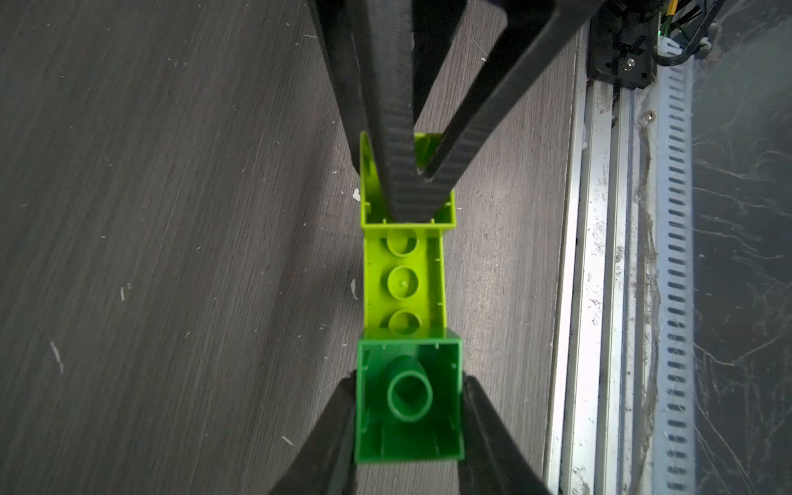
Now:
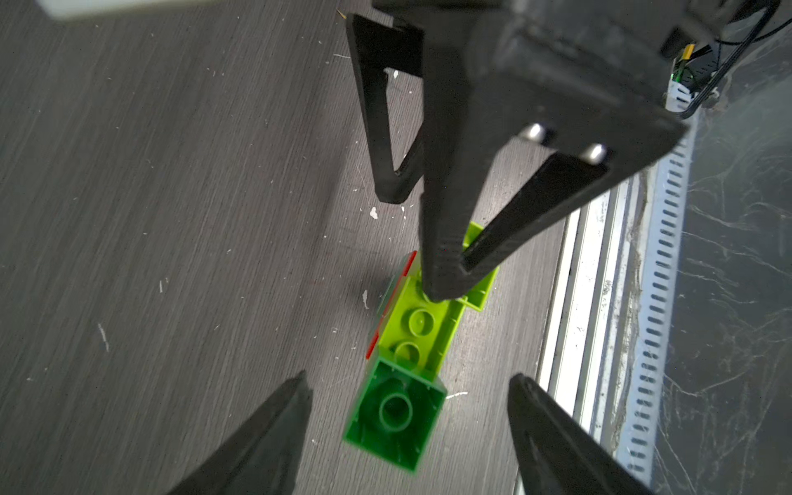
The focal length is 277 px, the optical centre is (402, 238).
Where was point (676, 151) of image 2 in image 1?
[673, 105]
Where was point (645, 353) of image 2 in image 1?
[670, 322]
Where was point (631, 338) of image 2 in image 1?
[653, 307]
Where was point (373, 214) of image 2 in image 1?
[356, 196]
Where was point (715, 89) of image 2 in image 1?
[706, 40]
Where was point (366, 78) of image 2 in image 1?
moved
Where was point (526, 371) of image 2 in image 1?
[540, 354]
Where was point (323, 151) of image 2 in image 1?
[297, 134]
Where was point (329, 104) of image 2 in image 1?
[301, 86]
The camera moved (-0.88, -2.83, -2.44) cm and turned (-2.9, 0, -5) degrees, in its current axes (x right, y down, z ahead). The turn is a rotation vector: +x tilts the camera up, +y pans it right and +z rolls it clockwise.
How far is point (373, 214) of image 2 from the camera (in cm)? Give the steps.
Match in image 1: (356, 196)
Lens distortion: small
Corrected for the turn = (356, 196) rotated by (2.9, 0, 5) degrees = (360, 178)
Shift in y = 178 − 214 = -36 px
Pixels from centre = 178 − 238 = -60 px
Depth = (focal length × move down − pixels from centre × move ahead) ÷ shift = (277 × (-2.83) − (-60) × (-2.44)) ÷ (-36) = (-783.91 − 146.4) ÷ (-36) = -930.31 ÷ (-36) = 25.8 cm
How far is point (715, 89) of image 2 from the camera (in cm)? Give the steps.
Match in image 1: (706, 40)
Lens distortion: small, but non-square pixels can throw off triangulation
Estimated depth ≈ 32.3 cm
